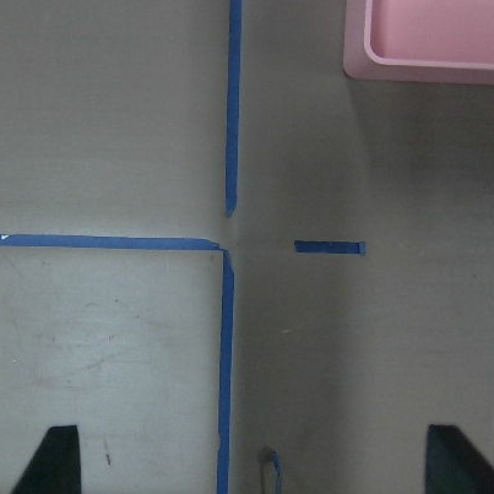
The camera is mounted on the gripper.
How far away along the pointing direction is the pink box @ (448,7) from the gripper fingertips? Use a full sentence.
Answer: In the gripper's forward direction, the gap from the tips to the pink box @ (448,7) measures 333 mm.
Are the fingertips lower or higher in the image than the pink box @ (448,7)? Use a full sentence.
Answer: The fingertips are lower in the image.
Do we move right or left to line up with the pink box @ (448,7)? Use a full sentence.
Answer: To line up with the pink box @ (448,7), the gripper must shift right.
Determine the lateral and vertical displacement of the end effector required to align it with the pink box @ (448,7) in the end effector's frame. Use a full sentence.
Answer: To center the pink box @ (448,7) on the tool axis, the gripper moves 178 mm right and 204 mm up.
